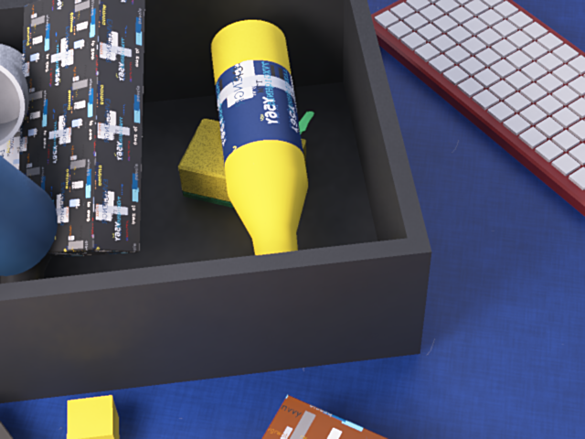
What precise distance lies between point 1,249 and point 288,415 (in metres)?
0.216

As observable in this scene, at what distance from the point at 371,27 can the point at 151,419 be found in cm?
33.6

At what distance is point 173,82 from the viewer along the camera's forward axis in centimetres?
94.0

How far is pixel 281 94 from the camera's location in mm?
817

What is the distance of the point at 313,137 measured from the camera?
0.921 metres

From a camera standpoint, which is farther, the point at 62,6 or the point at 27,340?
the point at 62,6

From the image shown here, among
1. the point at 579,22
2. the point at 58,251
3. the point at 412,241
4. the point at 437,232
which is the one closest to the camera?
the point at 412,241

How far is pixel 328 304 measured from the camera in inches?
28.45

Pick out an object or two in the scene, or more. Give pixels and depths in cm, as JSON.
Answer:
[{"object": "bottle", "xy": [260, 133], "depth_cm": 79.2}]

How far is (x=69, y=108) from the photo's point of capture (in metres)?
0.753

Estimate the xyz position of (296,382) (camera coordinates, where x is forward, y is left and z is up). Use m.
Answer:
(0.772, -0.003, -0.116)

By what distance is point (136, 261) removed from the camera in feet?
2.763

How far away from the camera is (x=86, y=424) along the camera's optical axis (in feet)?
2.368

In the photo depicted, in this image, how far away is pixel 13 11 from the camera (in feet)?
2.828

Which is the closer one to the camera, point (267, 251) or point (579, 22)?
point (267, 251)

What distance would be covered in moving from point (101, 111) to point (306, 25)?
0.243 m

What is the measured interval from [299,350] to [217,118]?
26.2 centimetres

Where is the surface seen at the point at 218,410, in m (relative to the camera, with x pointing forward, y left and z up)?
(0.760, 0.052, -0.133)
